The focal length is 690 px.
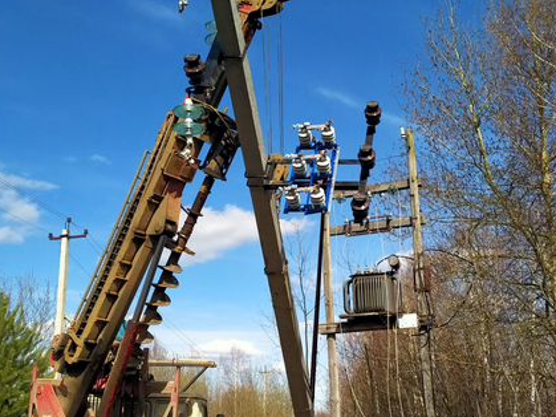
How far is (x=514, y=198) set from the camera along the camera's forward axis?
13325 millimetres

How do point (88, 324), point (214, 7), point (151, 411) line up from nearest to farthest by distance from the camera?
point (214, 7) < point (88, 324) < point (151, 411)

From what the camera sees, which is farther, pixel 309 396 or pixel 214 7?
pixel 309 396

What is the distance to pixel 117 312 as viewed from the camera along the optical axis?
9.11 m

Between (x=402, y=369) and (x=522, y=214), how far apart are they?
675 centimetres

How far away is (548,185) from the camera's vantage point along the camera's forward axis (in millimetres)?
13183

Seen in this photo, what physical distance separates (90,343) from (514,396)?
843 cm

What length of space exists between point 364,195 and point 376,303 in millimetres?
4690

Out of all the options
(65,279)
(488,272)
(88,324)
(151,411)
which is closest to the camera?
(88,324)

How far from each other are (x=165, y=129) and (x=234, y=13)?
11.1 ft

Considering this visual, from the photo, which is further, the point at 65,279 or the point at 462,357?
the point at 65,279

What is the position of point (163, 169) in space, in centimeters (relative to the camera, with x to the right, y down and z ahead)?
(-148, -50, 909)

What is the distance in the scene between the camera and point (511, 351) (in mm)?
13143

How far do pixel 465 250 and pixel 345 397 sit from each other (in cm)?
945

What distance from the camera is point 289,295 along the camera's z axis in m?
8.65

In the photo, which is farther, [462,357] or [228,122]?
[462,357]

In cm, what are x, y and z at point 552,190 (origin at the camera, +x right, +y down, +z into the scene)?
(538, -35, 1353)

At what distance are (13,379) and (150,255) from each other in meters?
18.4

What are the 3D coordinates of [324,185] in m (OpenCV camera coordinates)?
(0.55, -0.27, 8.20)

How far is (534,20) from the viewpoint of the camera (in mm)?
12815

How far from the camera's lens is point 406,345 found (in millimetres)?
17482

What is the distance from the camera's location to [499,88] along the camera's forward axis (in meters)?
14.2

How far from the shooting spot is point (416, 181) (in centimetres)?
1399
